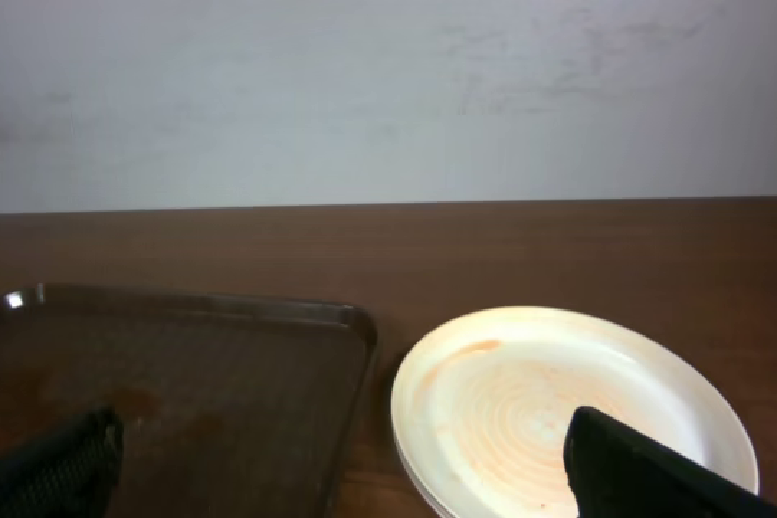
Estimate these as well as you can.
distance from fingertips to the tray at (232,374)?
Answer: 282 millimeters
What is the fingertip distance to the white plate at (500,373)?
Answer: 255 millimeters
